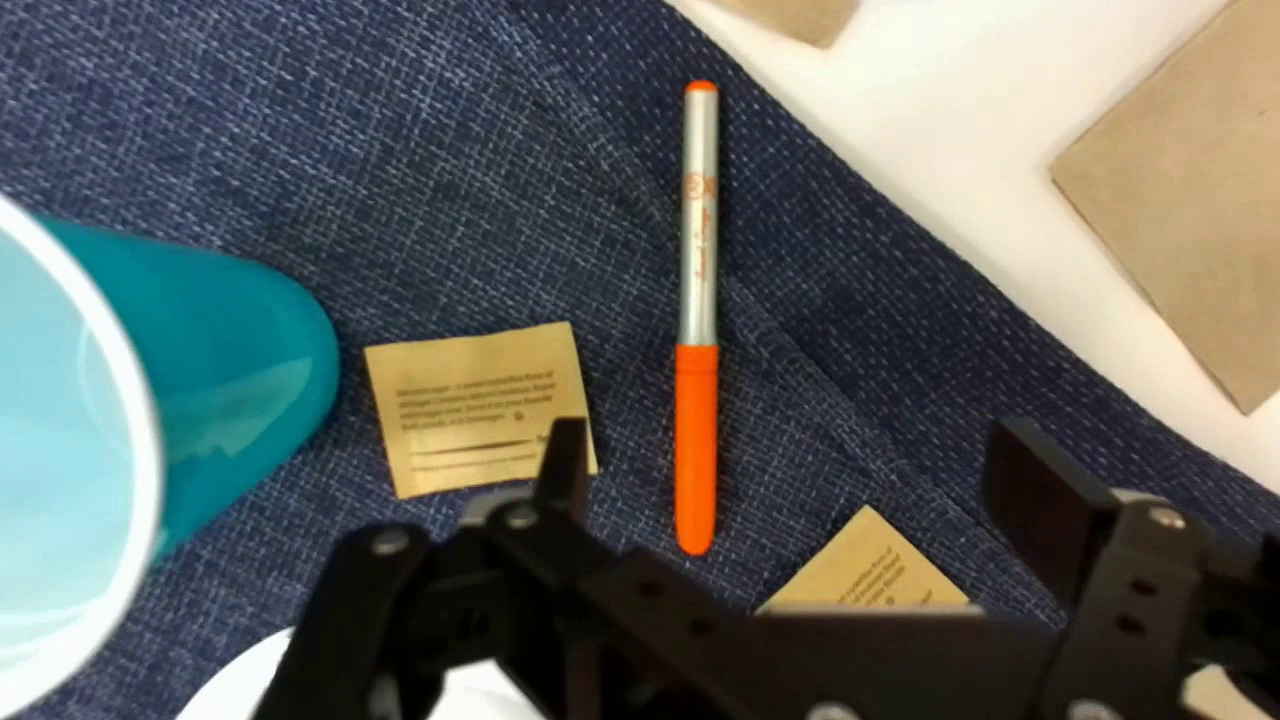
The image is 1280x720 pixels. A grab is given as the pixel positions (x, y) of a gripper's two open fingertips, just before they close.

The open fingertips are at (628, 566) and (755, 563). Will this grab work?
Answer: No

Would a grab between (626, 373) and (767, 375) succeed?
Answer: Yes

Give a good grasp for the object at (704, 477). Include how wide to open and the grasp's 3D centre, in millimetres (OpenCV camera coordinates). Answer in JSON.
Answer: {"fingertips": [[641, 332], [752, 333]], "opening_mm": 34, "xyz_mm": [16, -9, 225]}

